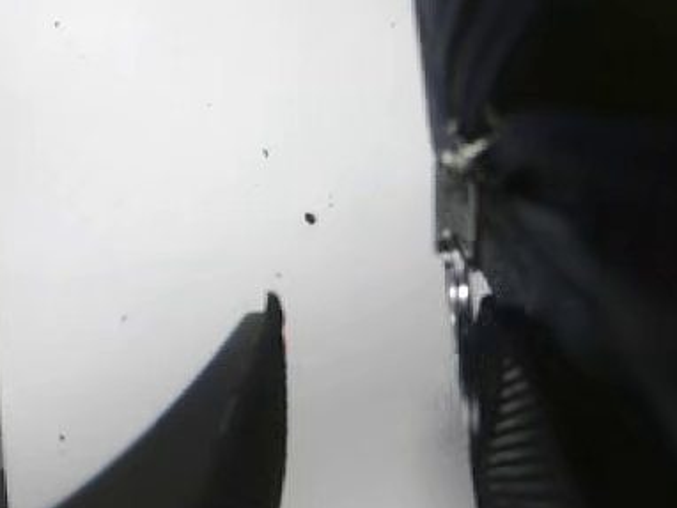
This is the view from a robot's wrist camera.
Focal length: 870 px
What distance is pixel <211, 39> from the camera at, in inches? 9.9 in.
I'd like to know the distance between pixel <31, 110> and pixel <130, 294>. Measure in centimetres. 7.1 cm.
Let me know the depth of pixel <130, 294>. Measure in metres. 0.224 m.
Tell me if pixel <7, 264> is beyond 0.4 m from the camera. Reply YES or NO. NO.
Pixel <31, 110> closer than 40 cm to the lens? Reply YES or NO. YES.
